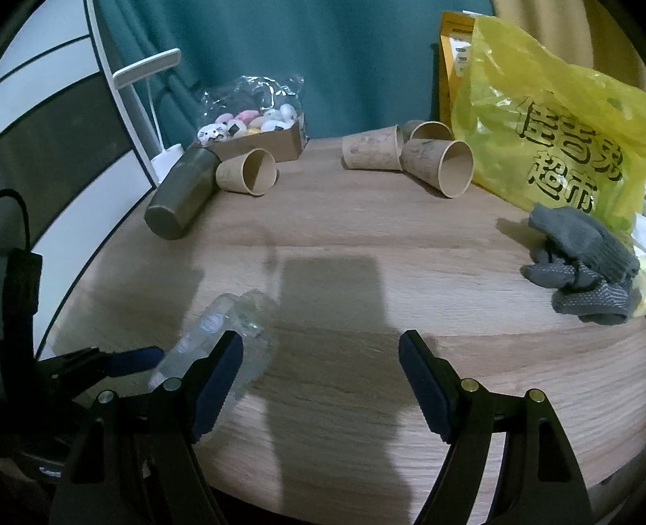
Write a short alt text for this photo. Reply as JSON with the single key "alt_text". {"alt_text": "A wooden table with paper cups, a yellow plastic bag, grey gloves and a clear plastic wrapper, with black gripper fingers in the foreground"}
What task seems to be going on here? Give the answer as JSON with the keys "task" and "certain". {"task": "possibly tidying or picking up items from a table", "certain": false}
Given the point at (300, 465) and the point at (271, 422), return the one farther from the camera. the point at (271, 422)
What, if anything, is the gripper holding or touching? Nothing that can be seen
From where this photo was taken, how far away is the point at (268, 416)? 14.6 centimeters
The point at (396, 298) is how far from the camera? 21.3 centimeters
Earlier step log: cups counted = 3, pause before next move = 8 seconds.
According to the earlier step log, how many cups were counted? The log says 3 cups were counted.
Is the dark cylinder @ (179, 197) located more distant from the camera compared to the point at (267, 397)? yes
